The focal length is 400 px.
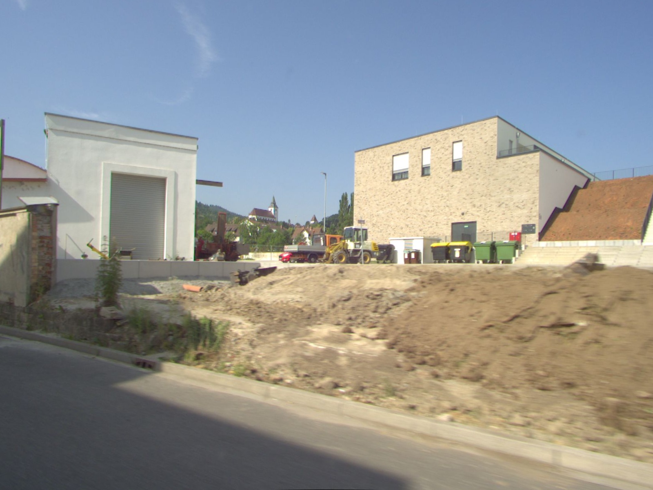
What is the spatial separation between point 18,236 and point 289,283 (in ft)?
20.2

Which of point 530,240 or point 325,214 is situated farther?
point 325,214

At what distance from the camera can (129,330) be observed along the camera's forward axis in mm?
6914

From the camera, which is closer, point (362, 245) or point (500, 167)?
point (362, 245)

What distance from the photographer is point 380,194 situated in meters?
39.8

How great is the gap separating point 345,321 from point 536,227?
26.3 metres

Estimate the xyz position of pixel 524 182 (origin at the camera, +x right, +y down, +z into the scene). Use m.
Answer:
(14.68, -4.46, 29.84)

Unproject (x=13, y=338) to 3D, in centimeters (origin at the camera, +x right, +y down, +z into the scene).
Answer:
(-608, 175, 774)

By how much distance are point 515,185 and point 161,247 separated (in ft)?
82.6

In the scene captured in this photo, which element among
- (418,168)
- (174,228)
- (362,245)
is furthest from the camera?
(418,168)

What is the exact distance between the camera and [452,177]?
34.2 metres

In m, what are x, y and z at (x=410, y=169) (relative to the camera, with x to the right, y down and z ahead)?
(7.80, -6.75, 37.36)

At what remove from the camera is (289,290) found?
30.4 feet

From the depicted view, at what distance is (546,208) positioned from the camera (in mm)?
30027

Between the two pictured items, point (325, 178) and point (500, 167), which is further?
point (325, 178)

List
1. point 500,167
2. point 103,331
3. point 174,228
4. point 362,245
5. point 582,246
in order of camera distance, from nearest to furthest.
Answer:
point 103,331 < point 174,228 < point 582,246 < point 362,245 < point 500,167

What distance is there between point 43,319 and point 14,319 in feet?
4.58

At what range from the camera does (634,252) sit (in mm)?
21036

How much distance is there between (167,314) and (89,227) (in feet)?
40.4

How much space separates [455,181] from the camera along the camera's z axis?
33.9 meters

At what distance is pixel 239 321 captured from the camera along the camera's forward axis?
7397mm

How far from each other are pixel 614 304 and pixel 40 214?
35.0 ft

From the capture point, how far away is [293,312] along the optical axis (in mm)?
7840
